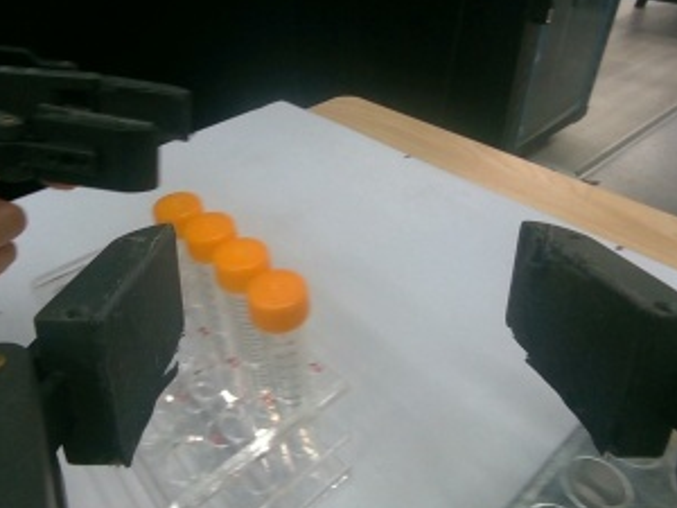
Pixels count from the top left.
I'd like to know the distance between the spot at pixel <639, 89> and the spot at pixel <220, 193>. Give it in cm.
255.3
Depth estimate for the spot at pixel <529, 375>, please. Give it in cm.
28.0
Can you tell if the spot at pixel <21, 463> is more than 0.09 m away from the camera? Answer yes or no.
no
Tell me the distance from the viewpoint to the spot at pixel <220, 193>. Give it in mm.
435
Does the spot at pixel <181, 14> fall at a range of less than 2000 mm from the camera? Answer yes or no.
yes
